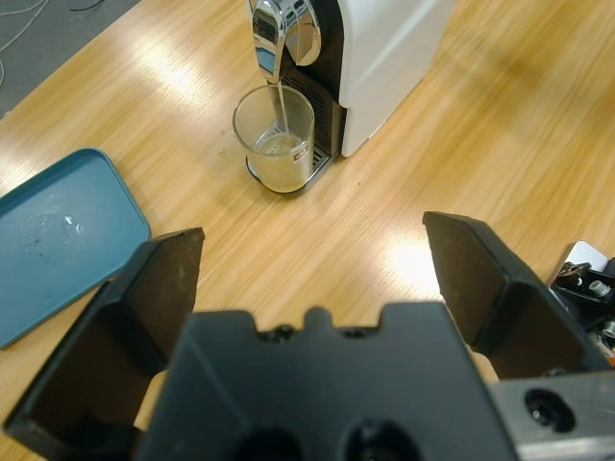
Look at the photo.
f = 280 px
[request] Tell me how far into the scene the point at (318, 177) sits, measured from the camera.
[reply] ~13.4 inches
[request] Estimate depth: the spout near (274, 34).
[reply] ~7.6 inches
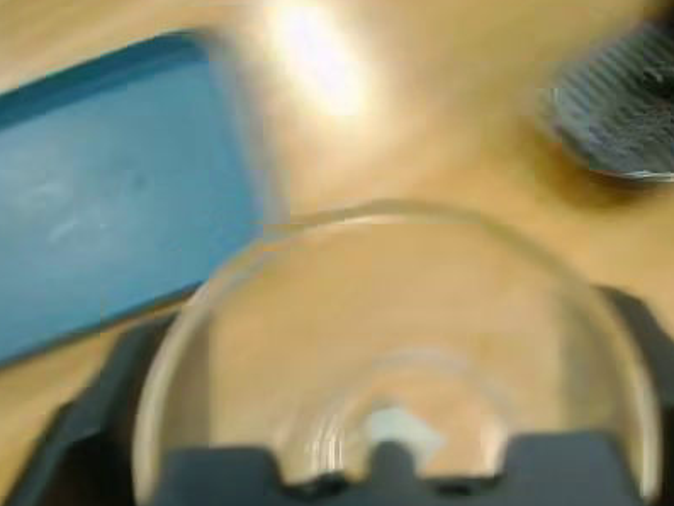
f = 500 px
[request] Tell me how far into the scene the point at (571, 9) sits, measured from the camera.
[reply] ~12.0 inches
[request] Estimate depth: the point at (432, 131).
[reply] ~11.0 inches
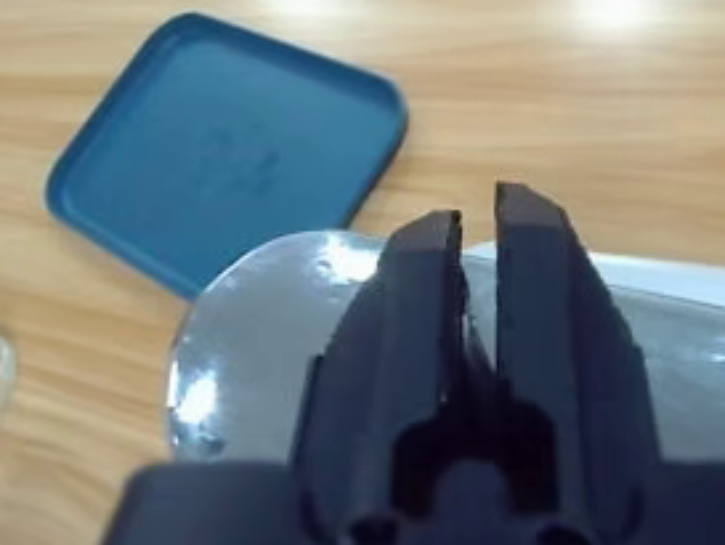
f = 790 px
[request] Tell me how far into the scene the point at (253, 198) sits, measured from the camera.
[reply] ~18.1 inches
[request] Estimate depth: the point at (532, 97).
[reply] ~15.8 inches
